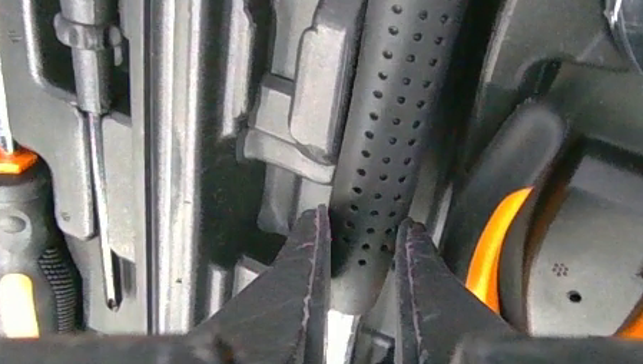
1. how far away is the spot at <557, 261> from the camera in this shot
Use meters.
0.131 meters.
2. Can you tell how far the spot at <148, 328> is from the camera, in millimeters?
203 millimeters.
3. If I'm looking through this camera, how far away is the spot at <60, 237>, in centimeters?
22.0 centimeters.
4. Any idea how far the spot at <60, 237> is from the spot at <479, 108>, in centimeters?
15.7 centimeters.
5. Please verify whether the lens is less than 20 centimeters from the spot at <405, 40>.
Yes.
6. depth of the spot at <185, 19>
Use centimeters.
13.3 centimeters.
